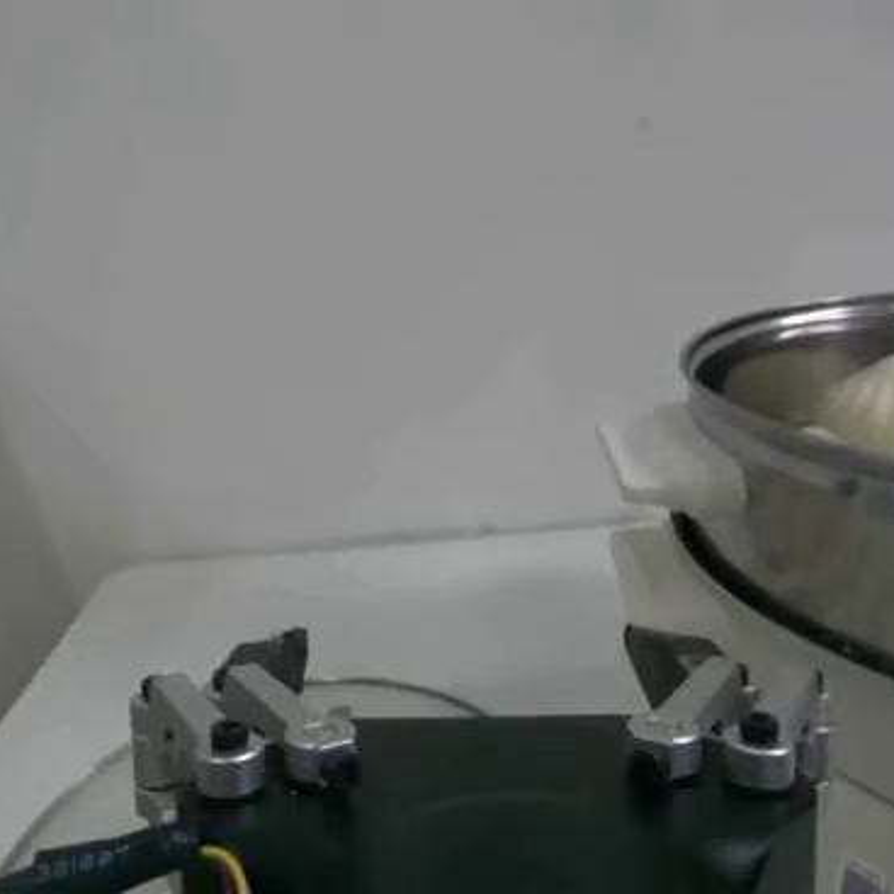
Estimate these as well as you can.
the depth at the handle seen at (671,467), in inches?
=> 12.2 in
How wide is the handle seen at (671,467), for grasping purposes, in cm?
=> 4.1 cm
